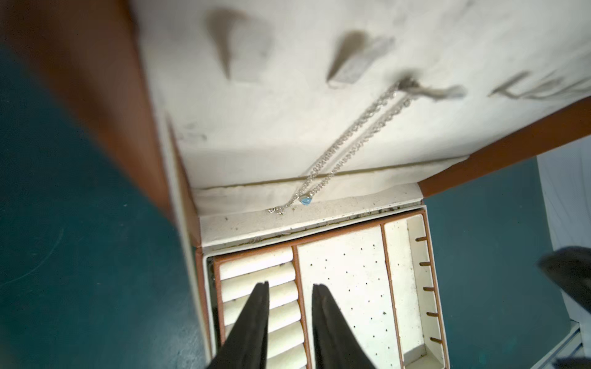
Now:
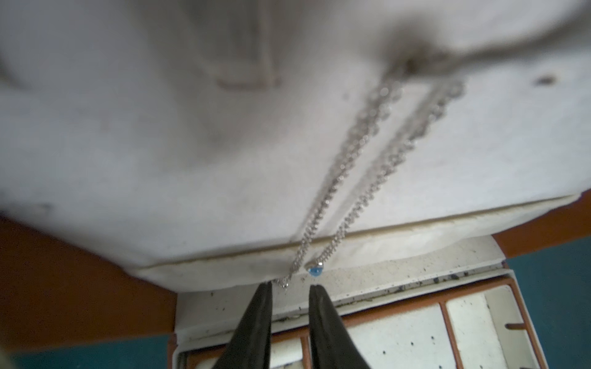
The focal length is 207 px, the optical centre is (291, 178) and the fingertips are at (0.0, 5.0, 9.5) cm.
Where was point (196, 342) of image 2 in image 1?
[217, 250]
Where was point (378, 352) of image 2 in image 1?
[341, 254]
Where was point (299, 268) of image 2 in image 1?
[295, 198]
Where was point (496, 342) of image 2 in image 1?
[409, 249]
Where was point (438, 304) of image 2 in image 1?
[379, 225]
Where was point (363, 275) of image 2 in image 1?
[334, 207]
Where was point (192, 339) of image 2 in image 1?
[214, 249]
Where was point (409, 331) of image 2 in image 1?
[360, 241]
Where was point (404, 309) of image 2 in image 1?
[359, 228]
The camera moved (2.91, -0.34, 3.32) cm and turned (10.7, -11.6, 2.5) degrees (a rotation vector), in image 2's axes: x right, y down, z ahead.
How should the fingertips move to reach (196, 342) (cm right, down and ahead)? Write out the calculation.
In image 1: (217, 250)
Lens distortion: small
With the camera's turn undone = (217, 250) rotated by (-10.7, 11.6, -2.5) degrees = (262, 294)
Parallax in x = 262 - 196 = 66 px
Pixels from centre = 262 - 291 = -29 px
Depth = (focal length * move right - pixels from centre * move ahead) / parallax = (207 * 2.91 - (-29) * 3.32) / 66 = (602.37 - (-96.28)) / 66 = 698.65 / 66 = 10.6 cm
Right of the camera ≈ -4.9 cm
Down from the camera ≈ 7.9 cm
From the fingertips = (right, down, depth) - fingertips = (-4.9, 7.9, 10.6) - (0.0, 5.0, 9.5) = (-4.9, 2.9, 1.1) cm
Would closing now pinch that exact spot? no
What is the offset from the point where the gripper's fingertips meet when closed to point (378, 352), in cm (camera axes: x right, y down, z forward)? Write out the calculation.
In image 1: (341, 254)
Lens distortion: small
With the camera's turn undone = (341, 254) rotated by (-10.7, 11.6, -2.5) degrees = (401, 307)
Parallax in y = 307 - 352 = -45 px
Pixels from centre = 307 - 178 = 129 px
Depth = (focal length * move down - pixels from centre * move ahead) / parallax = (207 * (-0.34) - 129 * 3.32) / (-45) = (-70.38 - 428.28) / (-45) = -498.66 / (-45) = 11.1 cm
Right of the camera ≈ 4.7 cm
Down from the camera ≈ 8.8 cm
From the fingertips = (right, down, depth) - fingertips = (4.7, 8.8, 11.1) - (0.0, 5.0, 9.5) = (4.7, 3.8, 1.6) cm
Would closing now pinch that exact spot? no
